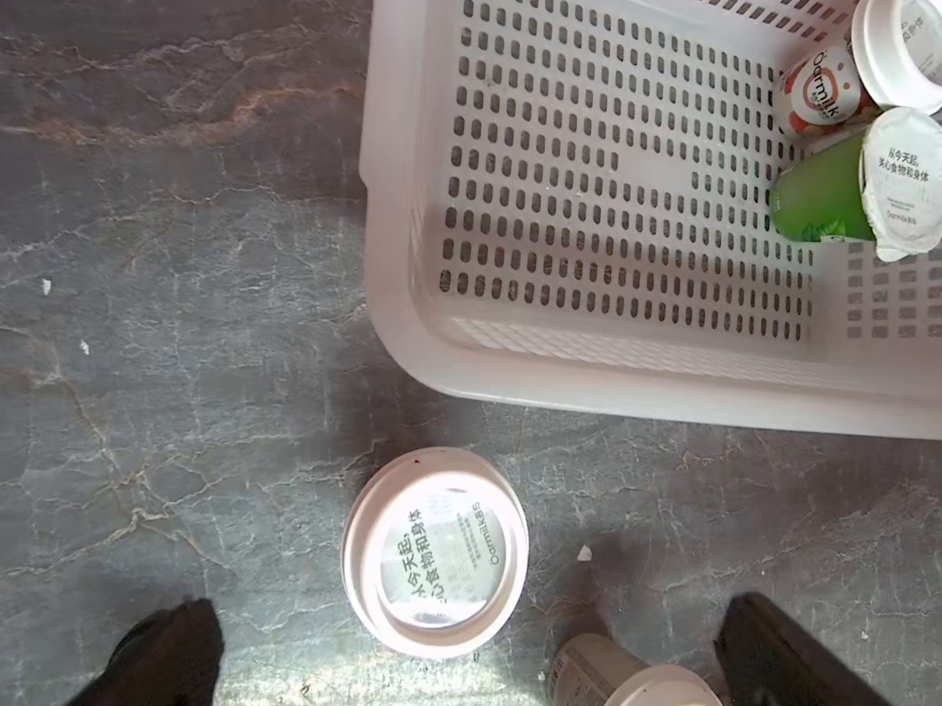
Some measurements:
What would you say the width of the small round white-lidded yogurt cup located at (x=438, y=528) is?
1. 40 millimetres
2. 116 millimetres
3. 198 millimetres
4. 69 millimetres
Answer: 4
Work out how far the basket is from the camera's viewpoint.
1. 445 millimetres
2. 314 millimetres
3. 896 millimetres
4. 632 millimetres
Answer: 2
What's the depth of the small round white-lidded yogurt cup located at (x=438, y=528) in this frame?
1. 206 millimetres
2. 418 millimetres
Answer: 1
